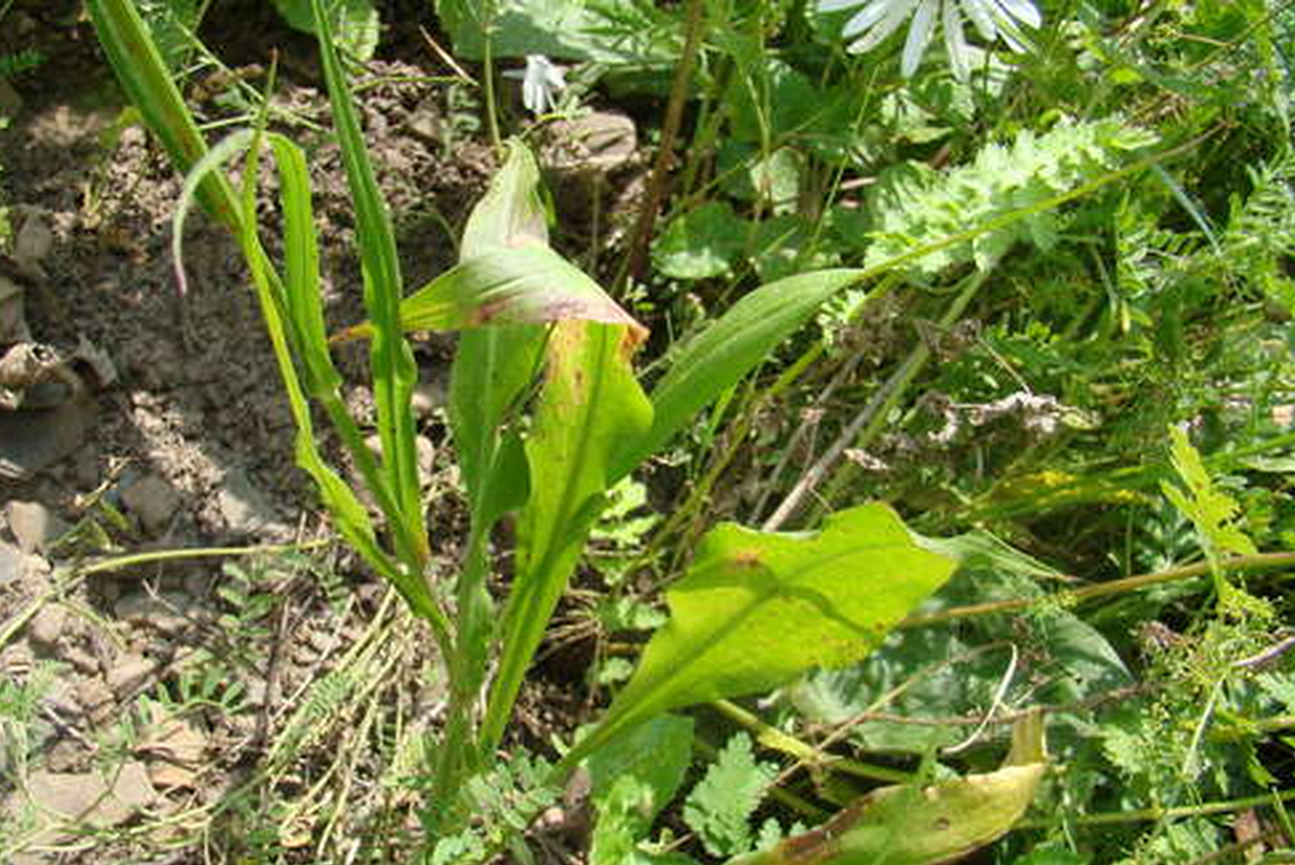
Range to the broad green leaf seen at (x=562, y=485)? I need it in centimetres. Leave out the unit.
55.4
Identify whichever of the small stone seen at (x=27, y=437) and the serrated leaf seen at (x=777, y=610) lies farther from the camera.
small stone
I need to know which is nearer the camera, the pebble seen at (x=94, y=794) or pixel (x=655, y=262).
pebble seen at (x=94, y=794)
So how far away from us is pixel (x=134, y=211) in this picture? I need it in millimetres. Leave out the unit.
700
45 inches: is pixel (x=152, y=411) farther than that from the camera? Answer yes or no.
No
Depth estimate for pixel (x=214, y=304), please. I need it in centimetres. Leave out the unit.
69.5
